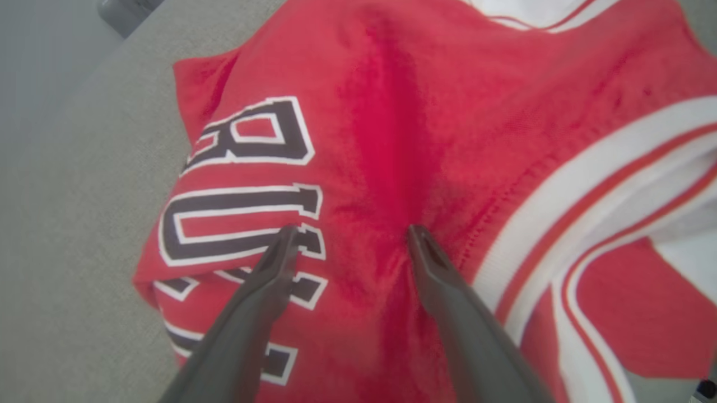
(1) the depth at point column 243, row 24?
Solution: Around 17.9 centimeters.
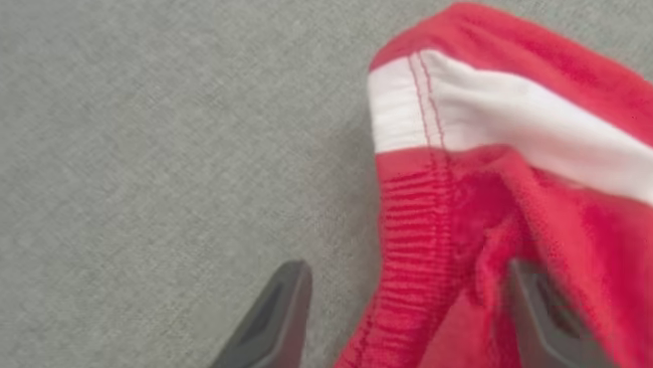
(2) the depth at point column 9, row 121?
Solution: Around 17.3 centimeters.
